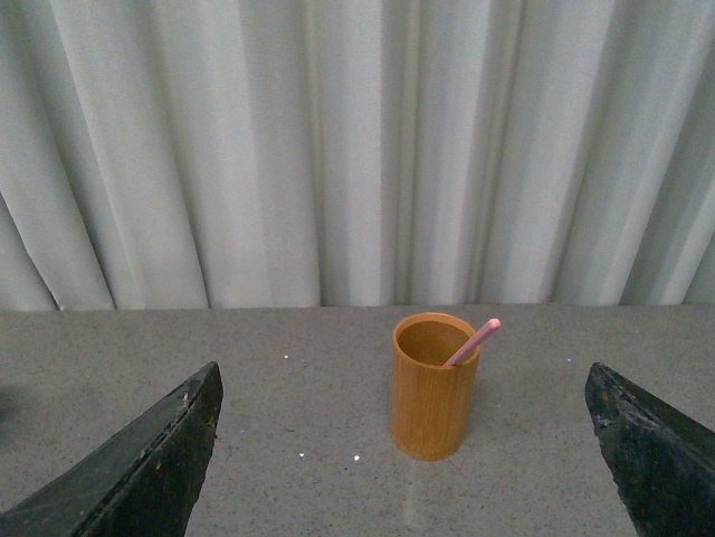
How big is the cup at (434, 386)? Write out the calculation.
Physical size ≈ 14.7 cm
Opposite edges: (432, 459), (438, 313)
Apparent size = √((438 - 432)² + (459 - 313)²) = 146 px
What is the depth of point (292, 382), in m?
0.542
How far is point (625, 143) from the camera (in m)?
0.586
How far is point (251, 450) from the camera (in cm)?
45.9
